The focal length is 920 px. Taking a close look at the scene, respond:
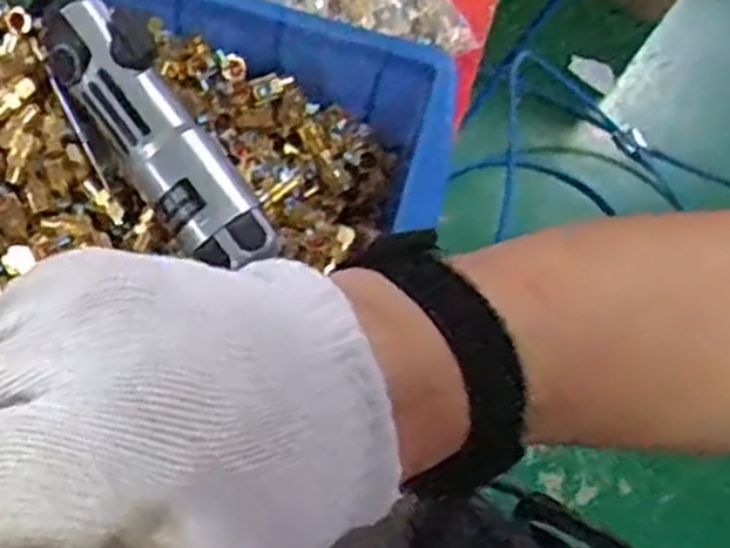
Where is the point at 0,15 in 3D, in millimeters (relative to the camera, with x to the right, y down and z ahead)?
(-186, -132, 447)

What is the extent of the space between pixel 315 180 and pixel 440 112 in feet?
0.270

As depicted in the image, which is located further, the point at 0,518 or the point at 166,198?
the point at 166,198

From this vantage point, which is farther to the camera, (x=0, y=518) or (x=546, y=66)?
(x=546, y=66)

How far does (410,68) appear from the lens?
0.461m

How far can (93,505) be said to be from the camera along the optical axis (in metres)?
0.170

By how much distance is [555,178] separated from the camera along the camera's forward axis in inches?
61.76

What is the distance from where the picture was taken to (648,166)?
163.4 centimetres

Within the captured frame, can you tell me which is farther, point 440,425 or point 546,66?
point 546,66

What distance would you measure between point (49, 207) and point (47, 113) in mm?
51

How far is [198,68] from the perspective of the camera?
0.469 metres

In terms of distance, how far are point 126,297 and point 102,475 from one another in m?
0.037

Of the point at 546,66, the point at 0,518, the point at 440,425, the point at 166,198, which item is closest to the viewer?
the point at 0,518

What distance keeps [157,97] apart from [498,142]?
1109mm

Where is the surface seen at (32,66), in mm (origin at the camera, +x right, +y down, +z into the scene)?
(-162, -102, 430)

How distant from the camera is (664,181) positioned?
5.430 ft

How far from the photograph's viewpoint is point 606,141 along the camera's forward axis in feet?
5.291

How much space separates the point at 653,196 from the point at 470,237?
1.011 ft

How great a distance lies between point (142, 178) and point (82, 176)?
0.145ft

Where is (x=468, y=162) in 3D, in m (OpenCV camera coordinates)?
(0.164, -0.183, 1.539)

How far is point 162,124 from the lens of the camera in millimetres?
411

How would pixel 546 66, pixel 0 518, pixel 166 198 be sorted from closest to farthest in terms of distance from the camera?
pixel 0 518 → pixel 166 198 → pixel 546 66

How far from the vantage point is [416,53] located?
1.488 feet
